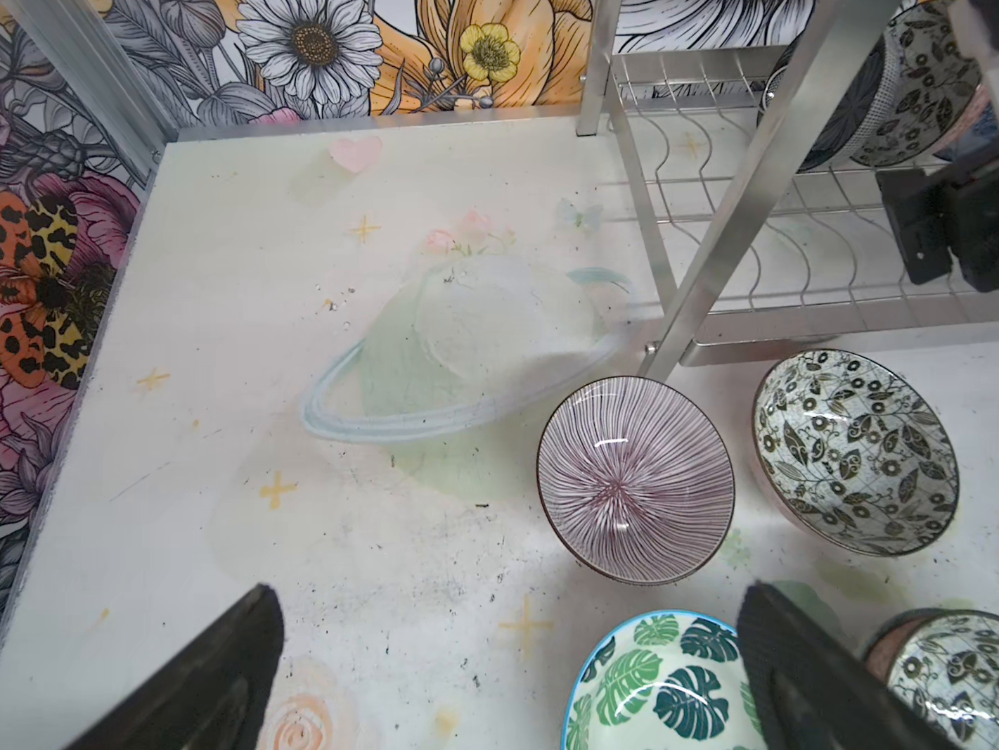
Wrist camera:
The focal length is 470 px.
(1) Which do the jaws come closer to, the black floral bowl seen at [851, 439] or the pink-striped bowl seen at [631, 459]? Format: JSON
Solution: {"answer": "pink-striped bowl"}
